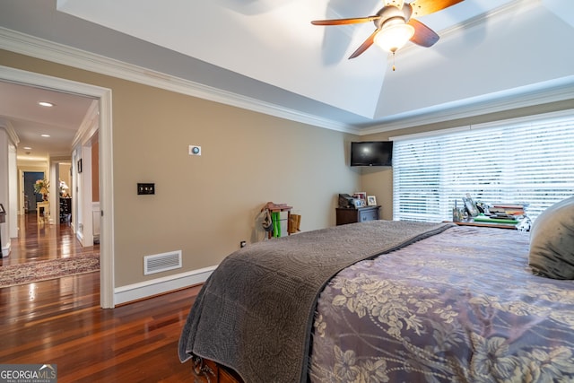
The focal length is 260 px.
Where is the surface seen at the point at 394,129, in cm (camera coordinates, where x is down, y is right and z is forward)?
(-116, 201, 479)

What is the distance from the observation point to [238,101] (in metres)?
3.39

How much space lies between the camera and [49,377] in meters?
1.56

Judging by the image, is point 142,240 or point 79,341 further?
point 142,240

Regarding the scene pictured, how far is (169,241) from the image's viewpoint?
2.86 m

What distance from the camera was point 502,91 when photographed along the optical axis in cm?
320

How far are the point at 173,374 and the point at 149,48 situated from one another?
8.36 ft

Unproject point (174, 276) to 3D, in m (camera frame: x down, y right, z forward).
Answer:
(0.97, -1.28, 2.89)

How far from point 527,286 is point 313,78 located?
2.97m

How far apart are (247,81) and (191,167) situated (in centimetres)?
119

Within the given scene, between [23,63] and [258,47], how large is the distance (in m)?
2.00

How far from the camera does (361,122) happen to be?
4699mm

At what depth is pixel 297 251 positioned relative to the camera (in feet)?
4.44

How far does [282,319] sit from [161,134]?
8.24ft

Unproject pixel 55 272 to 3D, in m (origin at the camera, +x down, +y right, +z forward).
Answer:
(1.11, -3.18, 3.50)

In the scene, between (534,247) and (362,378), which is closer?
(362,378)

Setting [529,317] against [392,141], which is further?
[392,141]

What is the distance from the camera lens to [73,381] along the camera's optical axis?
5.00 ft

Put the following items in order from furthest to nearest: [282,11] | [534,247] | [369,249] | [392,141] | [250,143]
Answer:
[392,141]
[250,143]
[282,11]
[369,249]
[534,247]

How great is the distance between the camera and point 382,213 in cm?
501

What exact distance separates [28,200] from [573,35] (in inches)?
681

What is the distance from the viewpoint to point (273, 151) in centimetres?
380

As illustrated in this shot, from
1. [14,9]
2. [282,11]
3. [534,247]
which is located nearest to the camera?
[534,247]
